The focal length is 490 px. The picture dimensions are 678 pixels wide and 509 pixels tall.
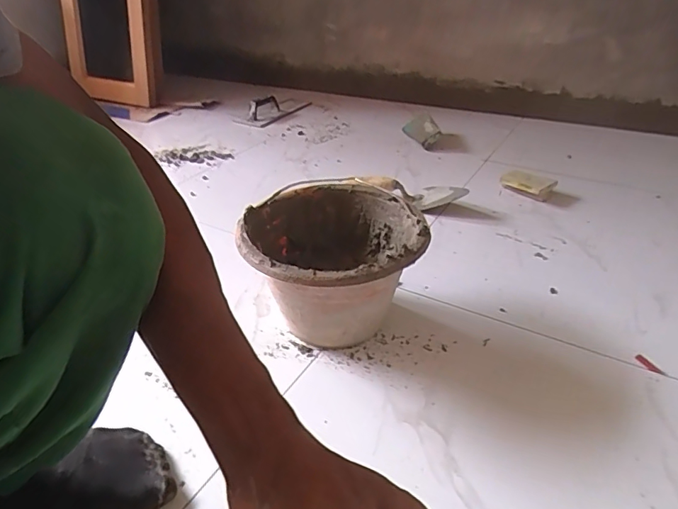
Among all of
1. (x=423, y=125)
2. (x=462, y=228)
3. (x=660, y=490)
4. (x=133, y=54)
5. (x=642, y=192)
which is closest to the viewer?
(x=660, y=490)

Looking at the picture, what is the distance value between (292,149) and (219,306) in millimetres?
1111

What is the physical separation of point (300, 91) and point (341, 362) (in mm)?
1430

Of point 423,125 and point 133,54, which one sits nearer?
point 423,125

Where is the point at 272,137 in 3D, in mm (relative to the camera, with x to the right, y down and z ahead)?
(-201, -351, 1458)

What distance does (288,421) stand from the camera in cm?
29.4

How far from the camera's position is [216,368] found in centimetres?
31.3

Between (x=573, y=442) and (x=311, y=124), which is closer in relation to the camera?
(x=573, y=442)

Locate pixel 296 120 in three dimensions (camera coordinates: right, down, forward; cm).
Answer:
(-14.1, -44.3, 159.9)

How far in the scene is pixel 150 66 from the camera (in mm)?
1708

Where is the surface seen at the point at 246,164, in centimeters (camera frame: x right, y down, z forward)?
(-25.1, -24.6, 131.6)

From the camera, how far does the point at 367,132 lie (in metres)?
1.481

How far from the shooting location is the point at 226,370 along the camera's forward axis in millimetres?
312

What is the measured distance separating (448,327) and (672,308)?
1.222ft

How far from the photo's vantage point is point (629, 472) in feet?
1.724

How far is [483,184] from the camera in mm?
1162

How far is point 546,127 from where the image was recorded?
1.535m

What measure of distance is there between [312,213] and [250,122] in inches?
34.92

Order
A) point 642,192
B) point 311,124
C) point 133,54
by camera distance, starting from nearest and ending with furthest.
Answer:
point 642,192 → point 311,124 → point 133,54

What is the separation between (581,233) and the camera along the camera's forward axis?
969mm

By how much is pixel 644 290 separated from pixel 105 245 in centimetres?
85.8

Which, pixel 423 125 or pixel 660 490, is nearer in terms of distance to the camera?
pixel 660 490

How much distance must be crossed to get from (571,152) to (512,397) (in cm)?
95.3
